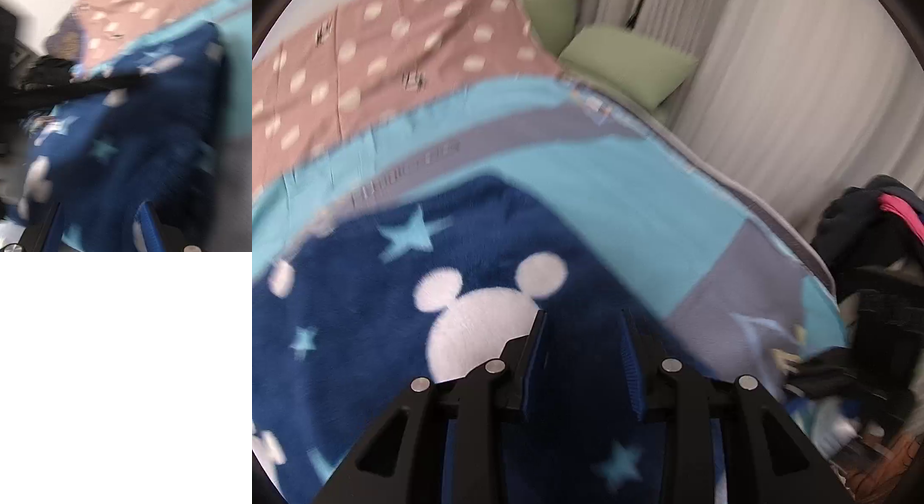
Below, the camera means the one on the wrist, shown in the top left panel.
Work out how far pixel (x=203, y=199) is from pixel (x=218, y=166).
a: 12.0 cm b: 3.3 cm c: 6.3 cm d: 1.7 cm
b
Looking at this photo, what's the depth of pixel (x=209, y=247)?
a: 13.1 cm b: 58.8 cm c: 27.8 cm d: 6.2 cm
a
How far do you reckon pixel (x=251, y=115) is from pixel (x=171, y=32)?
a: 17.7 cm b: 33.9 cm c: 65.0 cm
c
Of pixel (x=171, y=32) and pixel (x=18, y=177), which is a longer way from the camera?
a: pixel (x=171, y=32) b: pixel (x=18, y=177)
a
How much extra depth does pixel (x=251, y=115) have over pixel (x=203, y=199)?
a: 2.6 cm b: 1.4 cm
a
